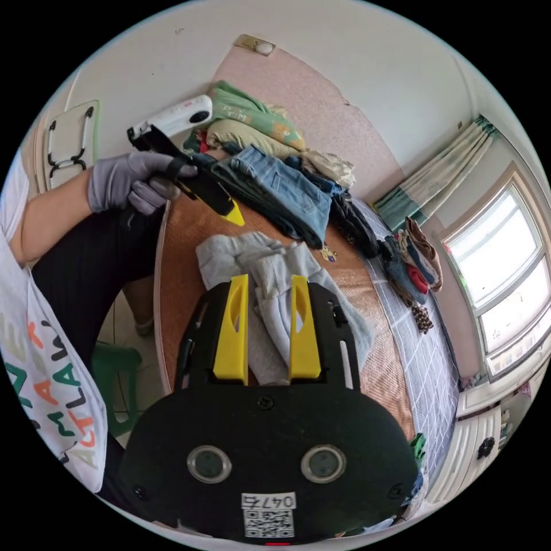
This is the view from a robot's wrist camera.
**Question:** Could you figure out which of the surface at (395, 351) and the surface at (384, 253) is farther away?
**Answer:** The surface at (384, 253).

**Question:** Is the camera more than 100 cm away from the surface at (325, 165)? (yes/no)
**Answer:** No.

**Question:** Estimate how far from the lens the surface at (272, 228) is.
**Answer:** 51.9 cm.

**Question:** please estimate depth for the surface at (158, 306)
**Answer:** 25.9 cm.

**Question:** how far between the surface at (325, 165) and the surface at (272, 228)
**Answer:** 56.7 cm.

